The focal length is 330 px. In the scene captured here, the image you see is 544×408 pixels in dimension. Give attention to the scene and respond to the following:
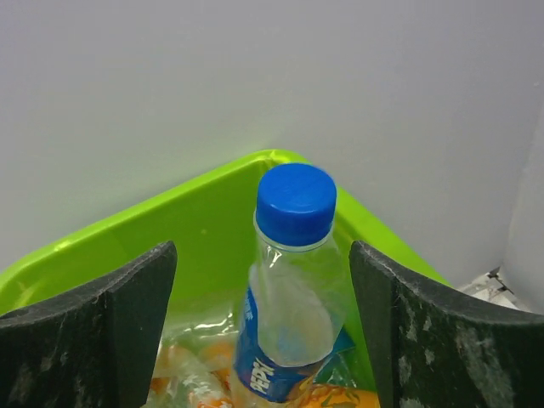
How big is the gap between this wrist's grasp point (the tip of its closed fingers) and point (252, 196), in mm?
194

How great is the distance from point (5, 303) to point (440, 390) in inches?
12.90

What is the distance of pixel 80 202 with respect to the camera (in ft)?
1.036

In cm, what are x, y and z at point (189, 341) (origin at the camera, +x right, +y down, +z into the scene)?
(-9.1, 14.5, 35.6)

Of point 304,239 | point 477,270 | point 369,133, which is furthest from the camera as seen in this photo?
point 477,270

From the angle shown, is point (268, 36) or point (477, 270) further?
point (477, 270)

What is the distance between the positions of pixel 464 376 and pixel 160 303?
0.105 meters

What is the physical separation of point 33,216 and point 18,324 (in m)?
0.304

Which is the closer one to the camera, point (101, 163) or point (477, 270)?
point (101, 163)

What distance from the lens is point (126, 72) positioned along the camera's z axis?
0.274 meters

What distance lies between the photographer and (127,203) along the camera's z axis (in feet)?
1.080

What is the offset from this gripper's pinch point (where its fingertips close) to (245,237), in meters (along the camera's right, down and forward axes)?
(-0.026, 0.014, 0.210)

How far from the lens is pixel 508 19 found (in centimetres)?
33.9

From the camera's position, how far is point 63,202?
12.25 inches

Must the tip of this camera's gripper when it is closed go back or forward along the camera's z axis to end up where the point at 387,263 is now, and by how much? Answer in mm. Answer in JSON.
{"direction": "back", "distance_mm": 38}

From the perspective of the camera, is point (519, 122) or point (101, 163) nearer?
point (101, 163)

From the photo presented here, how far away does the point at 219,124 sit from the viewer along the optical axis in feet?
1.036

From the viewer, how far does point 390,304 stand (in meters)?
0.097

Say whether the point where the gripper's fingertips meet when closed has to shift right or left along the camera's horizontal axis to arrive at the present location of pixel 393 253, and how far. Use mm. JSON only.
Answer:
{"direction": "right", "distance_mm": 76}

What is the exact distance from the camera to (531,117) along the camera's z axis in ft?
1.355

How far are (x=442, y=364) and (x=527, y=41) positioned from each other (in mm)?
428

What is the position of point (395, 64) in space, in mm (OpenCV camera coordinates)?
(122, -143, 332)

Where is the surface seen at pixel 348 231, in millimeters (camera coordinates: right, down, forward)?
(51, 17, 231)

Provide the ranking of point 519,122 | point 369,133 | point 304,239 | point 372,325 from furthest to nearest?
point 519,122 > point 369,133 > point 304,239 > point 372,325

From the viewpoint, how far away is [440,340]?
0.069m

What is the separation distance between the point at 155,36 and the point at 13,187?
0.183 meters

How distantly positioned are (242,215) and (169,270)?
206 millimetres
